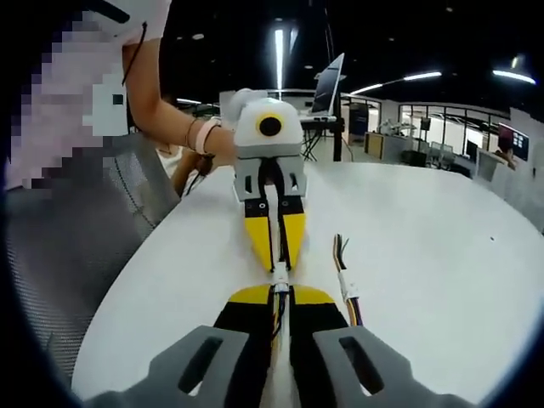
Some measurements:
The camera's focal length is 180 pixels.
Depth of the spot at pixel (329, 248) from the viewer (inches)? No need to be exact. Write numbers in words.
Eight inches.
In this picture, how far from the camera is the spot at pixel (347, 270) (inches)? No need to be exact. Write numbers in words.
Six inches.
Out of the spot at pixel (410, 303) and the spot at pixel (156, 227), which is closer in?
The spot at pixel (410, 303).
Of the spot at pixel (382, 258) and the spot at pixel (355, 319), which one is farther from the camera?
The spot at pixel (382, 258).
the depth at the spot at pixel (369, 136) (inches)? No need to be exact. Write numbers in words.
One hundred seventy-four inches.
